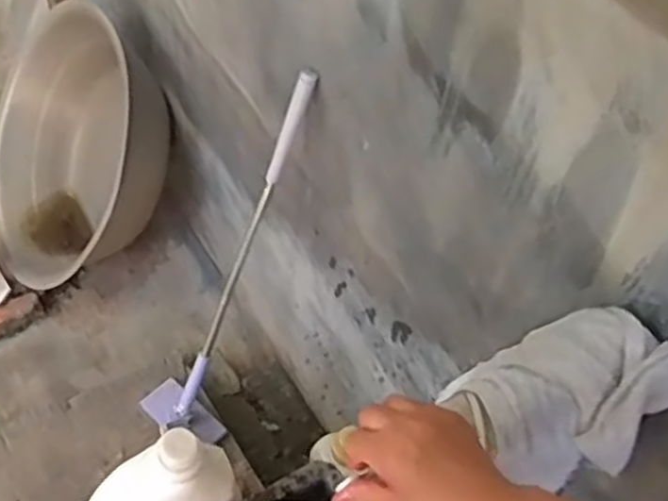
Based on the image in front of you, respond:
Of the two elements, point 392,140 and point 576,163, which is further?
point 392,140

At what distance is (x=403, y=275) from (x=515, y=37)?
16.57 inches

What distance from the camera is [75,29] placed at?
1803mm

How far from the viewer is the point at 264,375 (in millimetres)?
1717

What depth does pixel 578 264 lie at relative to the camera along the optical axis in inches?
30.77

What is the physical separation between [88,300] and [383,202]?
1.057m

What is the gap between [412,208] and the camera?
997 millimetres

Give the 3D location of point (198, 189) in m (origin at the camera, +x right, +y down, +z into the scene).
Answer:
(-0.324, -0.146, 1.773)

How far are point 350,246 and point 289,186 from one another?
0.173 metres

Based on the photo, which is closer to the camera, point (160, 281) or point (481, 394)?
point (481, 394)

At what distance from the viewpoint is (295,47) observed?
1108mm

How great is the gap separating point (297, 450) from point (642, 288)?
3.415 feet

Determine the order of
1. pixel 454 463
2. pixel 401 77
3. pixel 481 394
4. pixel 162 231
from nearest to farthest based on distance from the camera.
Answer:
pixel 454 463, pixel 481 394, pixel 401 77, pixel 162 231

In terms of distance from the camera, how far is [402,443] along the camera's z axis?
1.746 feet

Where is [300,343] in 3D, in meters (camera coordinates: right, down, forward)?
(-0.071, 0.192, 1.539)

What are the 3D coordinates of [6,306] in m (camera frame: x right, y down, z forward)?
(-0.812, 0.137, 1.776)

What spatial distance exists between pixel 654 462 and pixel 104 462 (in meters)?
0.974

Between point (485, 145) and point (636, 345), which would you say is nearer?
point (636, 345)

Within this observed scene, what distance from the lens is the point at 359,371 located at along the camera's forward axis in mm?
1341

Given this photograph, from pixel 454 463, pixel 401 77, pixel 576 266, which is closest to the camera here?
pixel 454 463

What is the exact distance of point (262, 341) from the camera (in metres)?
1.758

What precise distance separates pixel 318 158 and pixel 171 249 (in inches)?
34.78

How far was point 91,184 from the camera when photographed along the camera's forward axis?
1.977m
